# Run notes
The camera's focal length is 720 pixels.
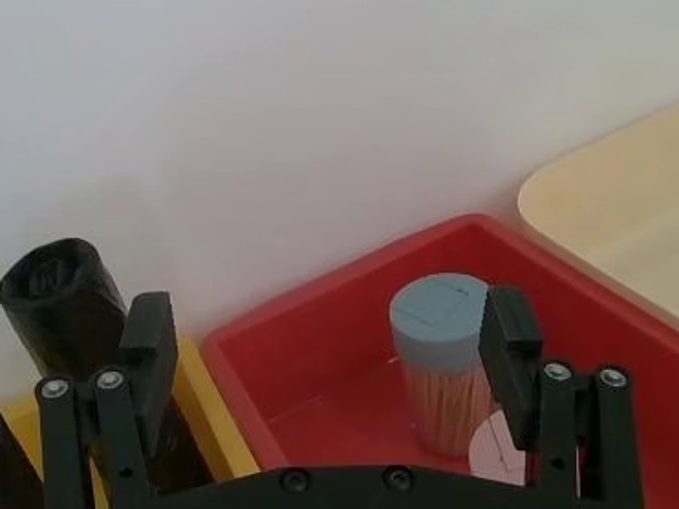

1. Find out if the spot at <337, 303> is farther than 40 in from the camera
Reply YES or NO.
NO
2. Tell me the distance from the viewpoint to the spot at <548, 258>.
From where the picture was taken, the spot at <548, 258> is about 16.1 in away.
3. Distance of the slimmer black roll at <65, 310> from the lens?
The camera sees the slimmer black roll at <65, 310> at a depth of 10.9 in.
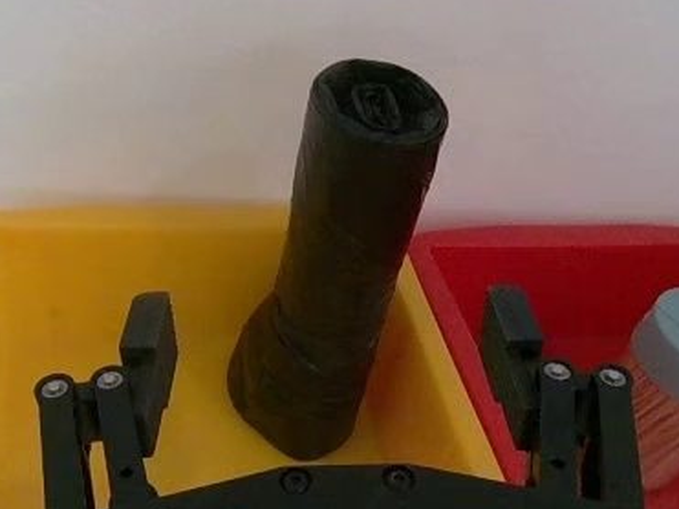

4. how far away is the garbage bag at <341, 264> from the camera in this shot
Along the camera's viewing axis, the garbage bag at <341, 264> is 9.7 in out.
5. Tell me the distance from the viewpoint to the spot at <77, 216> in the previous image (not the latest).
The distance from the camera to the spot at <77, 216> in the previous image (not the latest) is 14.3 in.
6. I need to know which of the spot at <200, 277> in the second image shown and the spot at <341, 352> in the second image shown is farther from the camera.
Depth comparison of the spot at <200, 277> in the second image shown and the spot at <341, 352> in the second image shown: the farther is the spot at <200, 277> in the second image shown.
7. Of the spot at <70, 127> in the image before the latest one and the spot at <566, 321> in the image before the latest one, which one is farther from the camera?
Between the spot at <566, 321> in the image before the latest one and the spot at <70, 127> in the image before the latest one, the object deeper in the scene is the spot at <566, 321> in the image before the latest one.
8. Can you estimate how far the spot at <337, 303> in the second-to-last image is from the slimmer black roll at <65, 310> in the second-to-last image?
The spot at <337, 303> in the second-to-last image lies at a distance from the slimmer black roll at <65, 310> in the second-to-last image of about 7.4 in.
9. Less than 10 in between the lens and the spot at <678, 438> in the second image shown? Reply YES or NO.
NO
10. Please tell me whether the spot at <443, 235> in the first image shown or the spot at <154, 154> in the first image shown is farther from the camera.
Checking the spot at <443, 235> in the first image shown against the spot at <154, 154> in the first image shown, the farther from the camera turns out to be the spot at <443, 235> in the first image shown.
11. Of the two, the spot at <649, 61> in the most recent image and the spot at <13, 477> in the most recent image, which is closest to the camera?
In the comparison between the spot at <649, 61> in the most recent image and the spot at <13, 477> in the most recent image, the closer to the camera is the spot at <13, 477> in the most recent image.
